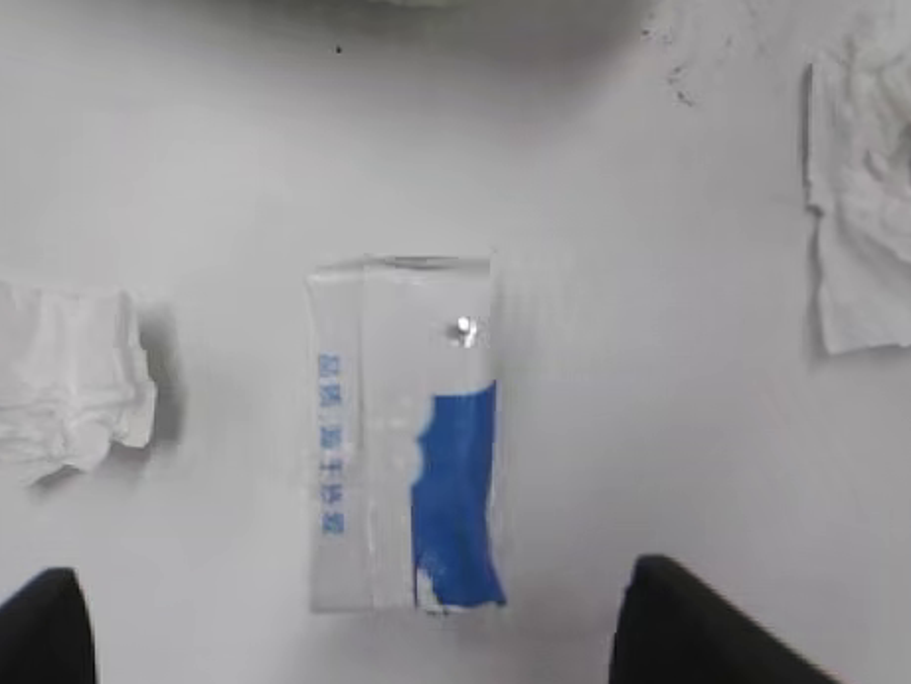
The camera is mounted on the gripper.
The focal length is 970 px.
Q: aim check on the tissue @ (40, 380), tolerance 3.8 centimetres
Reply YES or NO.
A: NO
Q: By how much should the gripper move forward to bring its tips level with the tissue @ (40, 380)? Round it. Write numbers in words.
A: Thirteen centimetres
